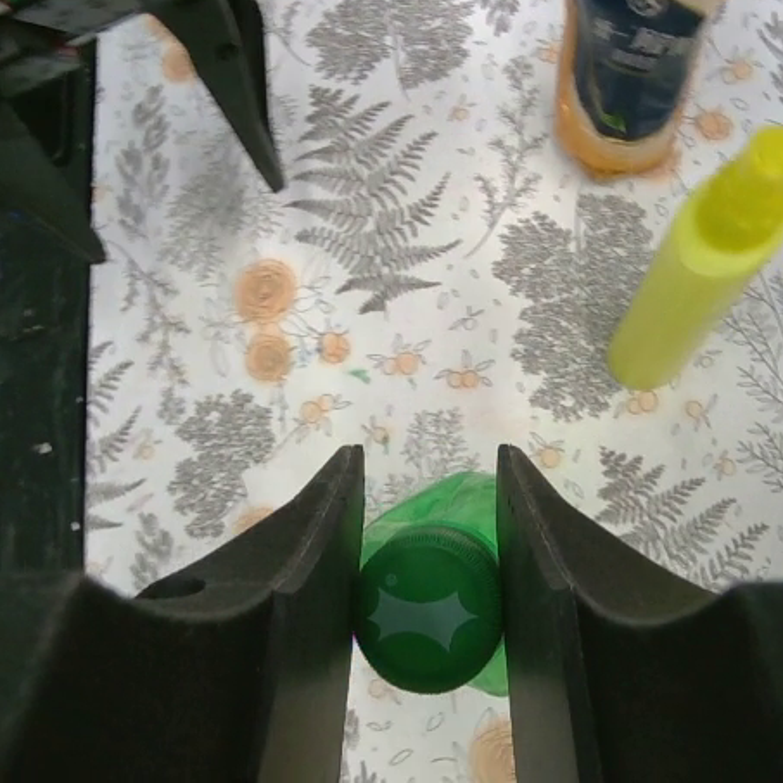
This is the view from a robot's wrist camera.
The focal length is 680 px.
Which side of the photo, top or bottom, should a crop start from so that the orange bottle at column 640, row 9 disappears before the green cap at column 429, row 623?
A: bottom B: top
B
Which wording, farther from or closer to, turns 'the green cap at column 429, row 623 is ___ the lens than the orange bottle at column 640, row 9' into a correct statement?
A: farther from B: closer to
B
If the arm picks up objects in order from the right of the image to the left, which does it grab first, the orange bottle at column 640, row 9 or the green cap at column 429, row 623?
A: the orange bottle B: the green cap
A
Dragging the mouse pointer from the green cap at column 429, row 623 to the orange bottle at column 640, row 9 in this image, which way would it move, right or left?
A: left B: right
B
